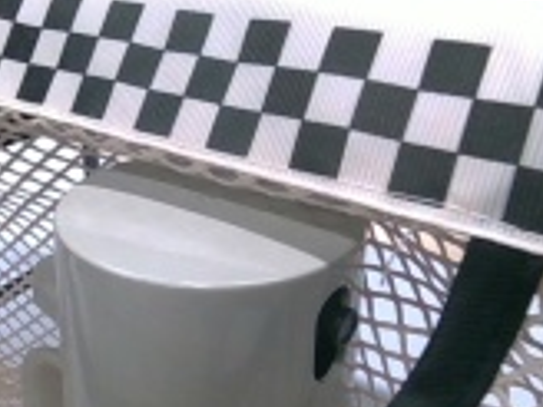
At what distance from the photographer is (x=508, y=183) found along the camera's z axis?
4.37 inches

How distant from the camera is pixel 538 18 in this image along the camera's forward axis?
11.5cm

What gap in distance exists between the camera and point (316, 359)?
0.13 metres

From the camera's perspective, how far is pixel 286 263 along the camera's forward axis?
0.399ft

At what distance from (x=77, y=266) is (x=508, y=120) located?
7.2cm

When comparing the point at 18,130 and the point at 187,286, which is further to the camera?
the point at 18,130

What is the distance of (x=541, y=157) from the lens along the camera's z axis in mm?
110

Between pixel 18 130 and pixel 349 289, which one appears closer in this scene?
pixel 349 289

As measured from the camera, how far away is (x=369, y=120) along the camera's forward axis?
0.395ft

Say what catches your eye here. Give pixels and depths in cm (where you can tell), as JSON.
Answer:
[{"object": "beige mug", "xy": [200, 335], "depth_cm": 11.9}, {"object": "checkered band", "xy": [299, 71]}]

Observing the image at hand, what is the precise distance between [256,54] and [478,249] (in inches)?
2.03

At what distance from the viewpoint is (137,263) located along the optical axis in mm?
121

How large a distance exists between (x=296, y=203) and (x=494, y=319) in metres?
0.04

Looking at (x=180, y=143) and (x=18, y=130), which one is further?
(x=18, y=130)

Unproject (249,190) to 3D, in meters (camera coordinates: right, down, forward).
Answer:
(-0.005, -0.002, 0.141)

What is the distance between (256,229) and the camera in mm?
129

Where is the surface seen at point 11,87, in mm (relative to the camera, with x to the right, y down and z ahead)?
(-58, -26, 154)

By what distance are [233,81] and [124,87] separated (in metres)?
0.02
